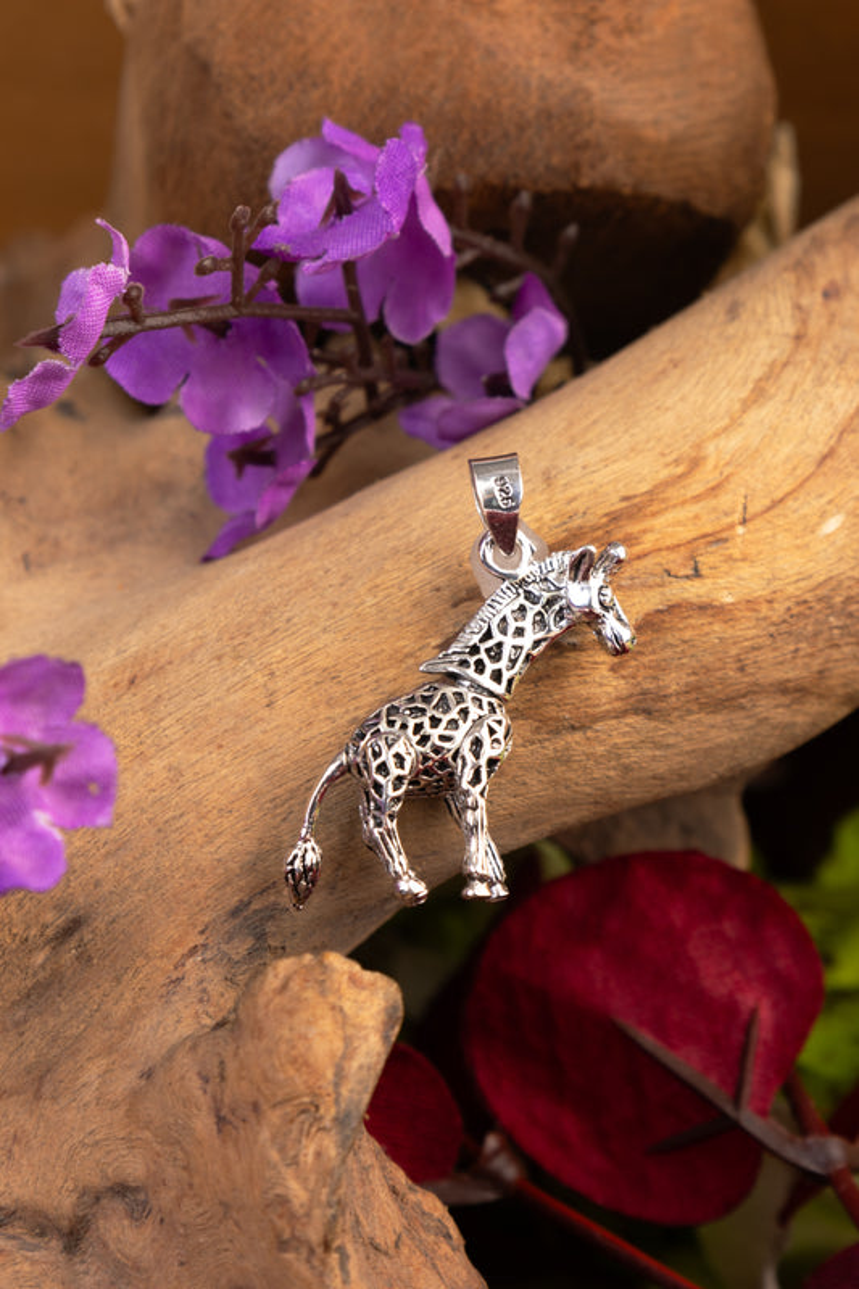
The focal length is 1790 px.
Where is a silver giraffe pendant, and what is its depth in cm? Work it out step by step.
Position in the image: (469, 693)
Edge pixels: (302, 906), (547, 548)
Apparent size = √((547 - 302)² + (906 - 548)²) = 434 px
True size ≈ 2.9 cm
Depth = focal length × true size / apparent size = 1790 × 2.9 / 434 = 12.0 cm
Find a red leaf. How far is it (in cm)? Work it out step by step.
Position in the image: (659, 988)
Edge pixels: (576, 1188), (711, 859)
Apparent size = √((711 - 576)² + (1188 - 859)²) = 356 px
True size ≈ 2.7 cm
Depth = focal length × true size / apparent size = 1790 × 2.7 / 356 = 13.6 cm
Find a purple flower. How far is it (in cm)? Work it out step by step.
Position in the image: (365, 229)
Edge pixels: (300, 142), (437, 323)
Apparent size = √((437 - 300)² + (323 - 142)²) = 227 px
True size ≈ 1.7 cm
Depth = focal length × true size / apparent size = 1790 × 1.7 / 227 = 13.4 cm
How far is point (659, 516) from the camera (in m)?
0.130
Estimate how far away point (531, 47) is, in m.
0.155
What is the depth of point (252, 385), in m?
0.135
